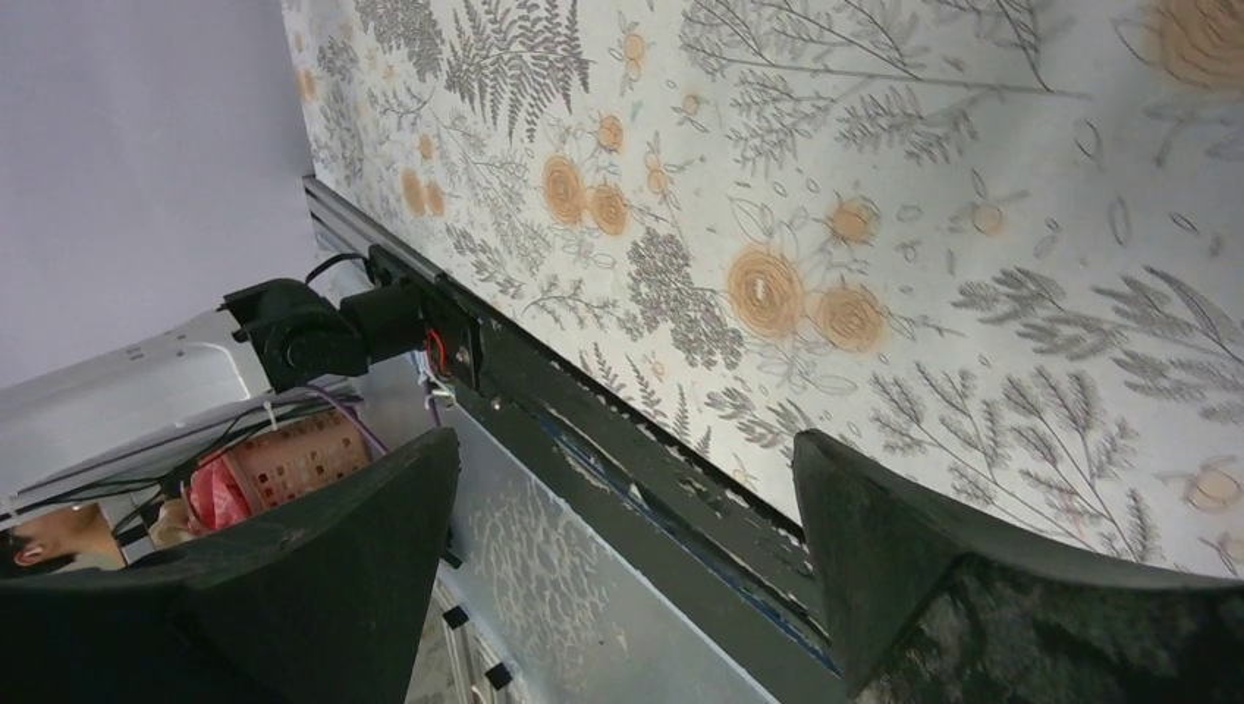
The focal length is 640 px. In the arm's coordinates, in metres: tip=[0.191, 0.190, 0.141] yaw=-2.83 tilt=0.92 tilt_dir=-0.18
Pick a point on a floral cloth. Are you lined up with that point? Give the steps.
Floral cloth: at (857, 219)
Spot straight below the gripper: (913, 291)
Offset right in the image ≈ -0.026 m
Offset up in the image ≈ 0.022 m
Image right, in the arm's axes = (cos(yaw), sin(yaw)) = (cos(-2.83), sin(-2.83)) = (-0.952, -0.307)
Image up, in the arm's axes = (-sin(yaw), cos(yaw)) = (0.307, -0.952)
Move = offset right × image right + offset up × image up = -0.026 × (-0.952, -0.307) + 0.022 × (0.307, -0.952) = (0.032, -0.013) m
Target = tip + move = (0.191, 0.190) + (0.032, -0.013) = (0.223, 0.177) m
Distance to move = √(0.032² + (-0.013)²) = 0.035 m
Lined up (within 0.02 m)? 0.035 ≥ 0.02, so no
